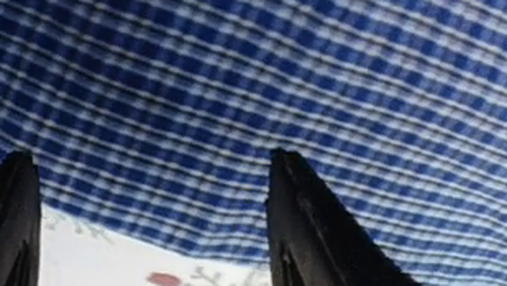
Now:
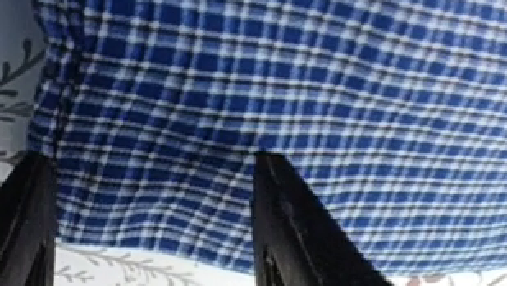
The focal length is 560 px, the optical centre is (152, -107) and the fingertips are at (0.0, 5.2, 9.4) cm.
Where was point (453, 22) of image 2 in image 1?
[402, 17]
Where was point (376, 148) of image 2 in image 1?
[305, 140]
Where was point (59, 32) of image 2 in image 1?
out of view
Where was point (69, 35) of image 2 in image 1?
out of view
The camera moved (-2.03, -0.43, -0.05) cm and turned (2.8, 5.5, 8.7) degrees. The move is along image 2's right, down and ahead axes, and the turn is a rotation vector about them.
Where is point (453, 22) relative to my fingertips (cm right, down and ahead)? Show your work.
Match in image 1: (402, 17)
Lens distortion: too large to triangulate
Depth by eye ~ 10.4 cm
Right of the camera ~ 6.3 cm
Down from the camera ~ 2.7 cm
From the fingertips = (right, down, depth) - fingertips = (6.3, 2.7, 10.4) - (0.0, 5.2, 9.4) = (6.3, -2.5, 1.0) cm
Is that point where the fingertips would close? no
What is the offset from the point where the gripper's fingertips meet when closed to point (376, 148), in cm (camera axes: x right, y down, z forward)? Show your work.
Match in image 1: (305, 140)
Lens distortion: too large to triangulate
Depth by eye ~ 10.9 cm
Right of the camera ~ 5.0 cm
Down from the camera ~ 5.7 cm
From the fingertips = (right, down, depth) - fingertips = (5.0, 5.7, 10.9) - (0.0, 5.2, 9.4) = (5.0, 0.5, 1.5) cm
Is that point where the fingertips would close? maybe
